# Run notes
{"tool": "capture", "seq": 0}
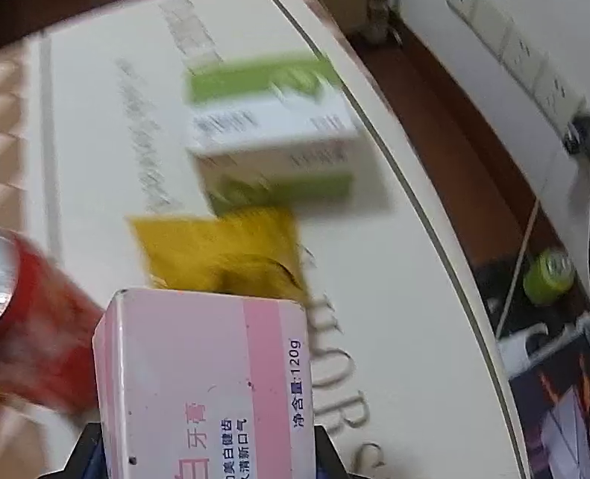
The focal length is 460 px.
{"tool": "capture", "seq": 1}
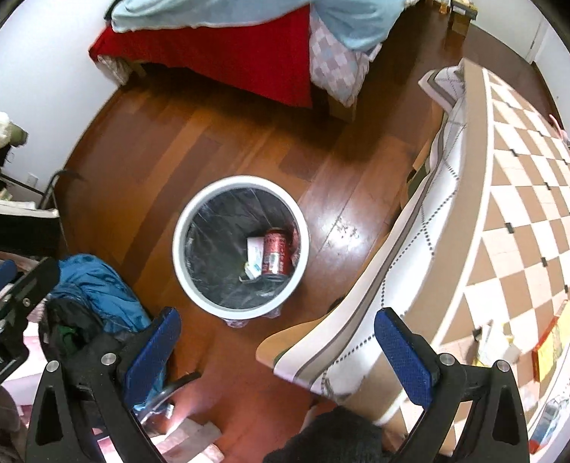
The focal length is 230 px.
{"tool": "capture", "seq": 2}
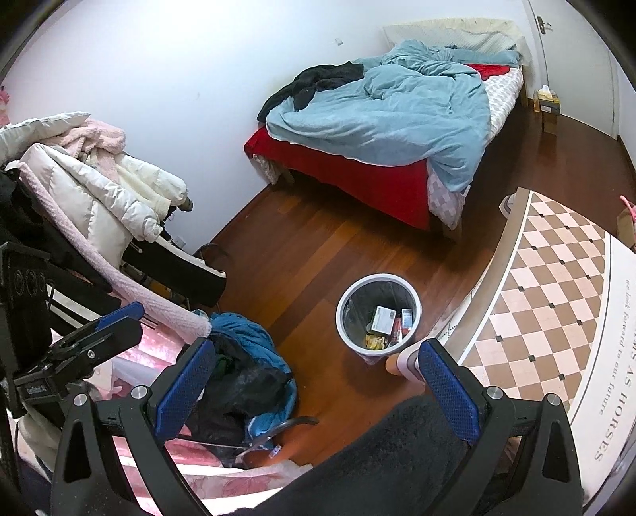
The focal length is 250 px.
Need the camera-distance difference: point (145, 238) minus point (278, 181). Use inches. Approximately -53.1 inches.
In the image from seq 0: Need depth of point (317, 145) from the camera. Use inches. Approximately 9.3 inches.
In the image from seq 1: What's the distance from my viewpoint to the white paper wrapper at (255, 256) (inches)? Approximately 23.2 inches.
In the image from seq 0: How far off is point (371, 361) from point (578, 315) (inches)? Approximately 22.6 inches.
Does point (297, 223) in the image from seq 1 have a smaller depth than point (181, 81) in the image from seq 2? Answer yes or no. Yes.
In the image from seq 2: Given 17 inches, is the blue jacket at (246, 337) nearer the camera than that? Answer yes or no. No.
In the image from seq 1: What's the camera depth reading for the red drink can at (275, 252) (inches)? Approximately 20.2 inches.
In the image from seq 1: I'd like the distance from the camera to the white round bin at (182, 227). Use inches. Approximately 16.2 inches.
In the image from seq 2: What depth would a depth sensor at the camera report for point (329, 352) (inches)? Approximately 38.0 inches.
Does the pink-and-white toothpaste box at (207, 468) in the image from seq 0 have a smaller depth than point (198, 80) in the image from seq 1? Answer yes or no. Yes.
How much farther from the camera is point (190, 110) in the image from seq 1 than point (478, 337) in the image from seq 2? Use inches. 20.1 inches.
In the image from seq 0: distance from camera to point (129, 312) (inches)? Approximately 3.4 inches.
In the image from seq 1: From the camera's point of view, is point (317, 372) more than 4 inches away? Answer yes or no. Yes.
